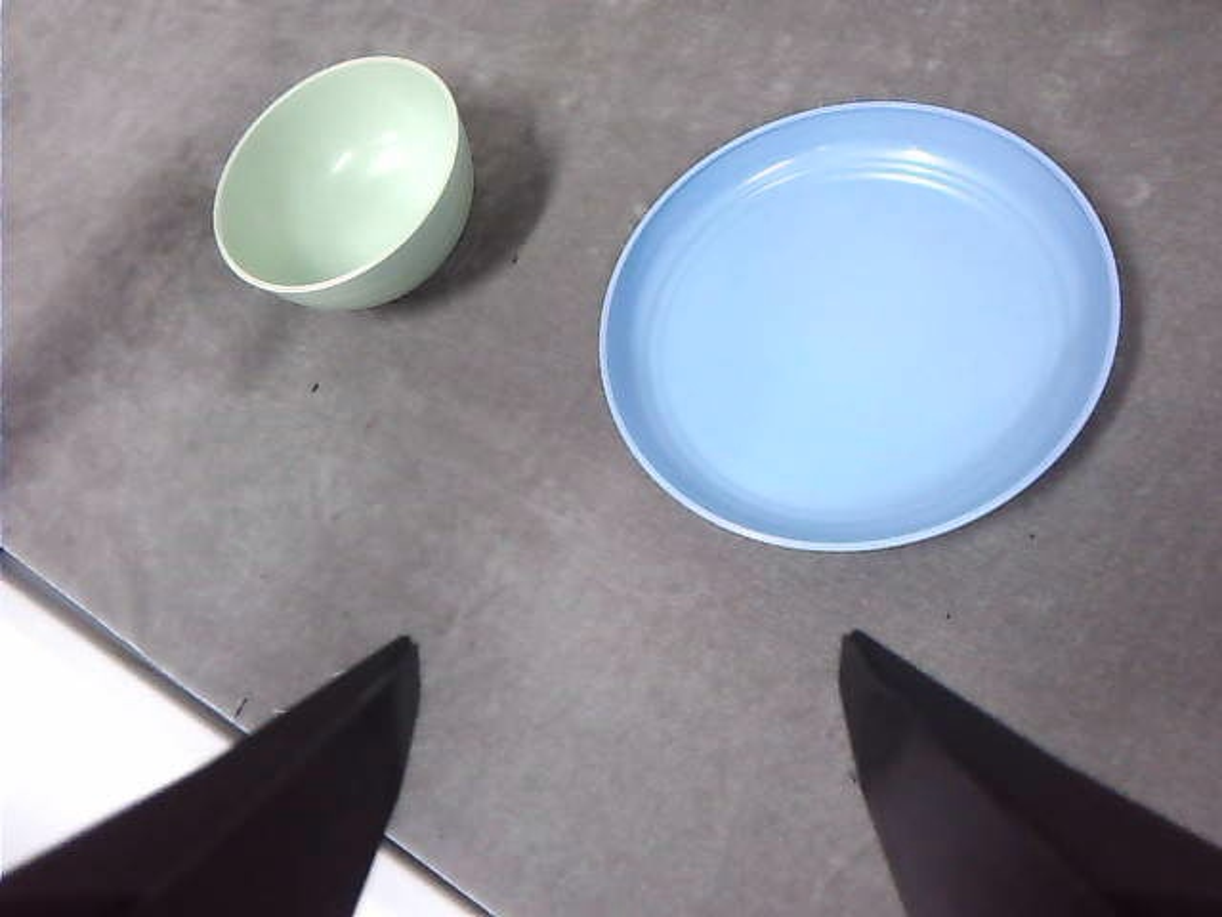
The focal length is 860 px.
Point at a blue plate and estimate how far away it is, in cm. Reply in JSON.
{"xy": [863, 310], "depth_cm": 36.5}
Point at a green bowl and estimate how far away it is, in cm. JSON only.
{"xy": [340, 205], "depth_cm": 47.6}
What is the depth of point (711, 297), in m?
0.39
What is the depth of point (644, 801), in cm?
32.3
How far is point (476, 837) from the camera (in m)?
0.34
